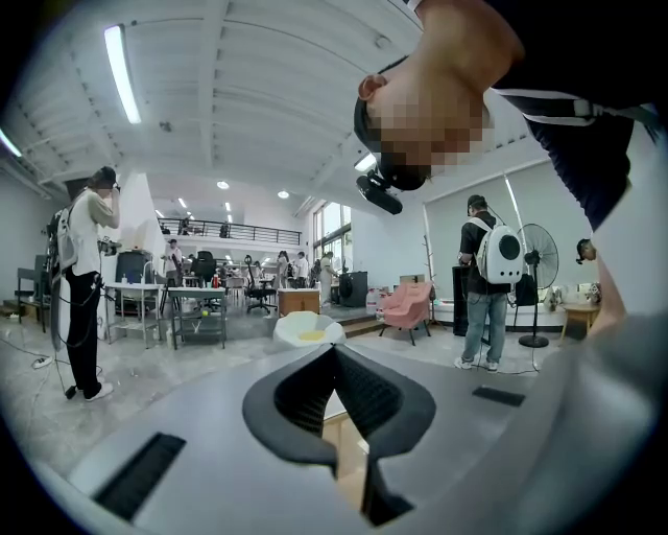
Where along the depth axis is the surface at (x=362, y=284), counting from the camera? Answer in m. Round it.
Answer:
The range from the camera to the surface at (x=362, y=284) is 3.83 meters.
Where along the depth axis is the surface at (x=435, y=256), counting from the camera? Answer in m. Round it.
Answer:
The range from the camera to the surface at (x=435, y=256) is 2.93 meters.
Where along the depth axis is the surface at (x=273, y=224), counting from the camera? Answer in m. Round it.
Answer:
The range from the camera to the surface at (x=273, y=224) is 5.04 meters.
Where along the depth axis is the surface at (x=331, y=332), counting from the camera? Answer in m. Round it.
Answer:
The range from the camera to the surface at (x=331, y=332) is 1.89 meters.
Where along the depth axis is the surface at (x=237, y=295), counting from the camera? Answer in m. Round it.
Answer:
The range from the camera to the surface at (x=237, y=295) is 4.17 meters.
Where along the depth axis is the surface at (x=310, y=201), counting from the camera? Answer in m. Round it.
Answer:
The range from the camera to the surface at (x=310, y=201) is 5.10 meters.
